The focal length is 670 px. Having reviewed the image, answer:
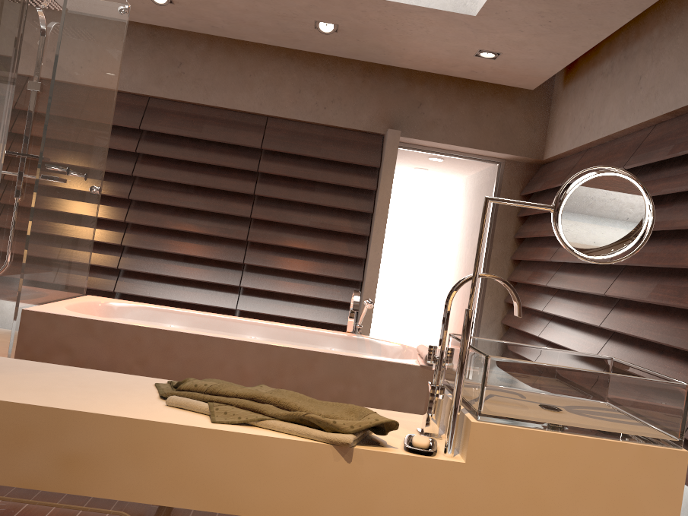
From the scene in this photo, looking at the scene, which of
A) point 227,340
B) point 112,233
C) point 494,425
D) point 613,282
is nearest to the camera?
point 494,425

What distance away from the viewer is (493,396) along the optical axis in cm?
127

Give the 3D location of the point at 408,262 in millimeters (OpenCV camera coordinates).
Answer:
(567, 40, 5903)

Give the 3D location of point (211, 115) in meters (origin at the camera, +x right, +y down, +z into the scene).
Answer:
(-1.09, -1.17, 5.56)

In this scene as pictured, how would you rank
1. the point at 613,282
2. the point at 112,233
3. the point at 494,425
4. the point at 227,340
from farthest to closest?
the point at 112,233
the point at 613,282
the point at 227,340
the point at 494,425

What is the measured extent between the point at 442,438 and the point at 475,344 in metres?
0.28

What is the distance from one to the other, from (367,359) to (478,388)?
6.06 feet

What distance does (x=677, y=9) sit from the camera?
3.73 m

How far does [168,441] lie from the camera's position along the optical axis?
48.5 inches

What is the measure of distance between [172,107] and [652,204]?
16.0ft

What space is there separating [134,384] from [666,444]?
3.59 ft

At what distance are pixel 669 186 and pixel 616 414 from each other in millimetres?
2515

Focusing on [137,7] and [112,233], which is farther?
[112,233]

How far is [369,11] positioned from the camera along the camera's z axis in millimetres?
4227

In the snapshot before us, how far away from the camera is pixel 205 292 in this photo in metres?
5.51

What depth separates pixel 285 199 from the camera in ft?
18.0

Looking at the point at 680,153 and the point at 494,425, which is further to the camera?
the point at 680,153

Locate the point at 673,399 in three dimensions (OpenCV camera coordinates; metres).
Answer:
(0.63, 0.27, 1.28)

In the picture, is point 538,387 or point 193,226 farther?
point 193,226

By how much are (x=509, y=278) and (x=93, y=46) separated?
385 centimetres

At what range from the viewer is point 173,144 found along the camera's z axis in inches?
216

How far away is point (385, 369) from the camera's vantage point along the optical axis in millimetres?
3118

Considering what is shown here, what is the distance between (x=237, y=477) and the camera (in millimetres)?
1238
